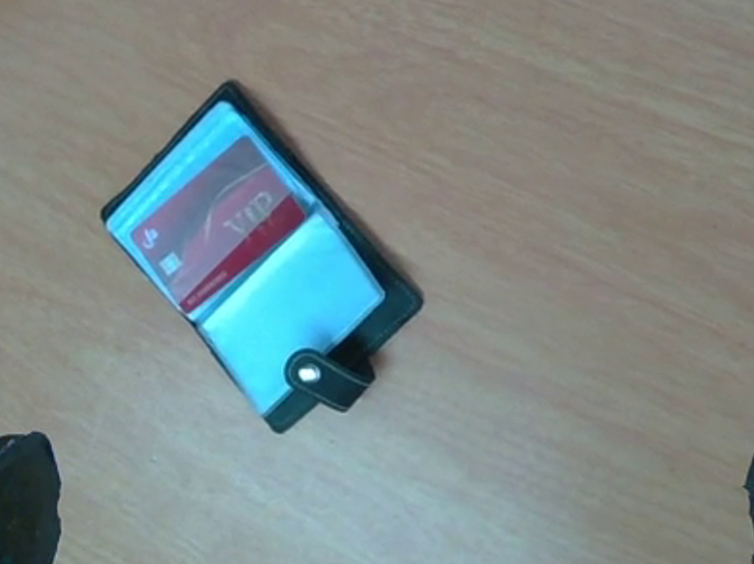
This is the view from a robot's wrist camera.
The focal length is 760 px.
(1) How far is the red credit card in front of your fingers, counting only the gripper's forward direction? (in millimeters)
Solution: 272 mm
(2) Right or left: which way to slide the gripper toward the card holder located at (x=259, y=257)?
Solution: left
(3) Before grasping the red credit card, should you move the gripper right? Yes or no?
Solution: no
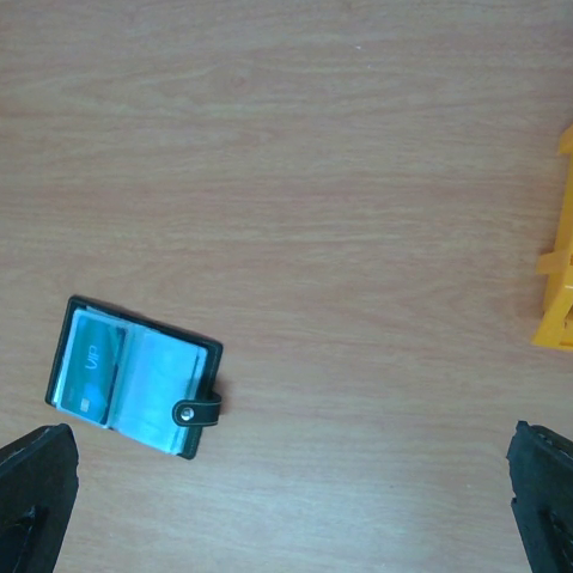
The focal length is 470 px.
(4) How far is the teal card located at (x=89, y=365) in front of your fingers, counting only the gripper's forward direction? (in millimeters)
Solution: 272 mm
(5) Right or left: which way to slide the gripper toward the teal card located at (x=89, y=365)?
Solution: left
